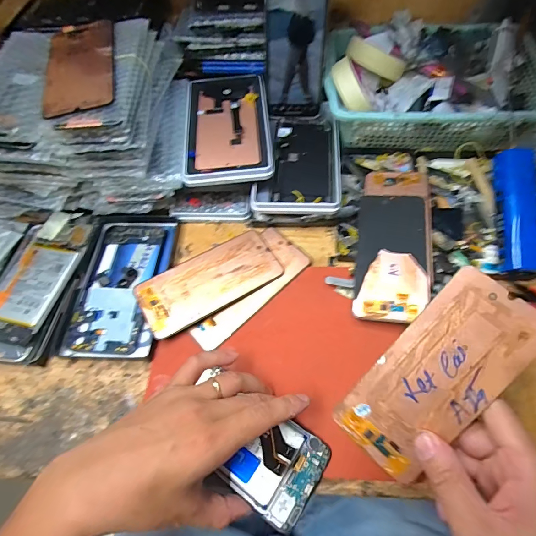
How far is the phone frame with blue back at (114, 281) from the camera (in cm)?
40.1
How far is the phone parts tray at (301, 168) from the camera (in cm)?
42.9
